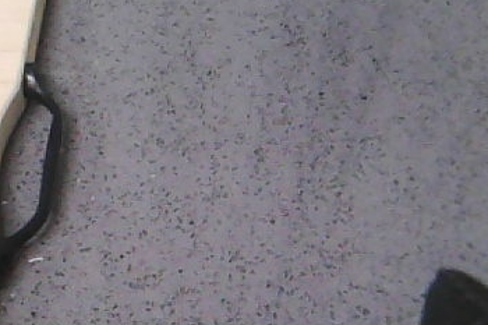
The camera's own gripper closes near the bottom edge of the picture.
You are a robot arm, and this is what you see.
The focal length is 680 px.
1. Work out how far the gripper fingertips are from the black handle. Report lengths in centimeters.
About 17.3 cm
